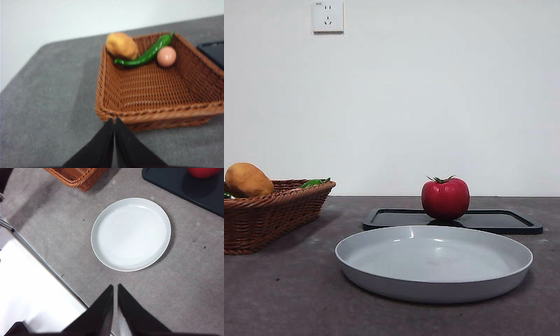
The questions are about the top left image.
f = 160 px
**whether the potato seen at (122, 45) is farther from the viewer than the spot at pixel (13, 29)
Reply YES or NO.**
NO.

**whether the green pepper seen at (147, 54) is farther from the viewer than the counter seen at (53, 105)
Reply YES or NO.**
YES.

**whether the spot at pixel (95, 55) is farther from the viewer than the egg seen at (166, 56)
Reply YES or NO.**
YES.

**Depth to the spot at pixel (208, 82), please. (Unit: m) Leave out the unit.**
0.25

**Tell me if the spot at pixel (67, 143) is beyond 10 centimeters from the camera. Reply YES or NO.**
YES.

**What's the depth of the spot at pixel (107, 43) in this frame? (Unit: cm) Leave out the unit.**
37

